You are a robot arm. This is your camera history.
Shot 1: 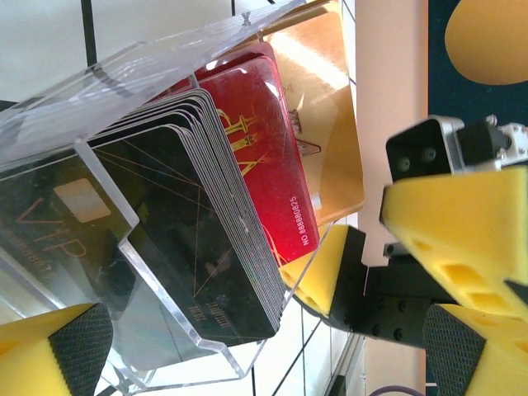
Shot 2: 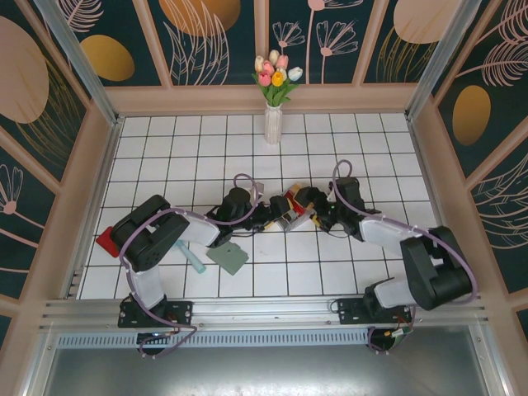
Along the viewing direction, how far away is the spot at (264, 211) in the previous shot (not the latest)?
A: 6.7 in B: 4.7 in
B
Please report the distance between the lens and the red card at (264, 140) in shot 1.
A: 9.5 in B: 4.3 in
B
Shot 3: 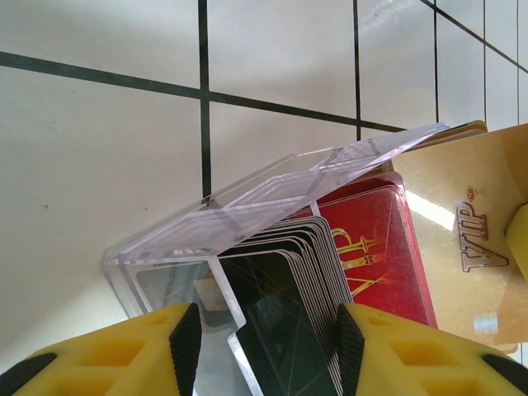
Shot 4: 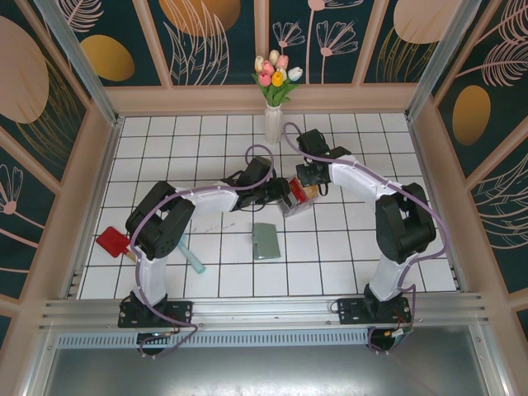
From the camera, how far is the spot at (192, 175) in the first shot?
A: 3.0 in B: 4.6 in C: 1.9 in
A
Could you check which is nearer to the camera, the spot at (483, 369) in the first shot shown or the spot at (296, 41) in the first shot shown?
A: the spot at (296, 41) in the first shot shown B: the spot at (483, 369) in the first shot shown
B
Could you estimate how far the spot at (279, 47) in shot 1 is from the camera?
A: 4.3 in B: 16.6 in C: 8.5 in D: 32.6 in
A
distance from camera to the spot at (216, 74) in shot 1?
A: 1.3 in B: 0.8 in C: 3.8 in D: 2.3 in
C
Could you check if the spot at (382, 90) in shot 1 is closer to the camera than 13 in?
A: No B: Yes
A
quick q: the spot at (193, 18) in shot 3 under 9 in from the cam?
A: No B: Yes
B
